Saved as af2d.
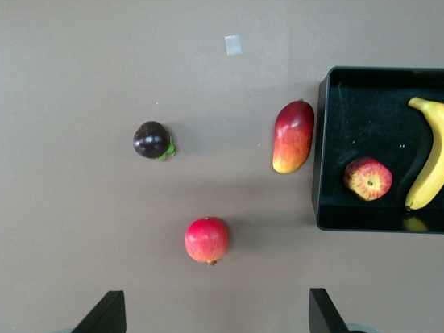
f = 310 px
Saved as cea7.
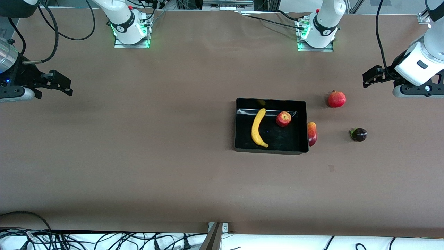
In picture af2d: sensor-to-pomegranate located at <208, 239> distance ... 52.1 centimetres
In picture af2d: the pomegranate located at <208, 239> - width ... 7.6 centimetres
